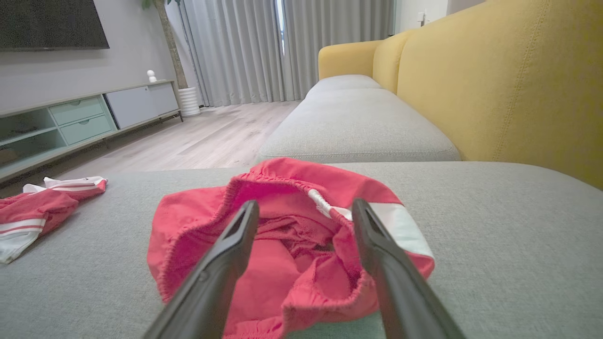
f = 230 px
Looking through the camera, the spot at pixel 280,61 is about 3.454 m away.
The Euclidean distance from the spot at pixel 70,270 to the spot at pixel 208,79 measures 4.114 m.
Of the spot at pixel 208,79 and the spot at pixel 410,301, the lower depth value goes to the spot at pixel 410,301.
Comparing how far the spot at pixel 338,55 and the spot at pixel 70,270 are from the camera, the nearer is the spot at pixel 70,270.
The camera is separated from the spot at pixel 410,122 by 0.710 m.
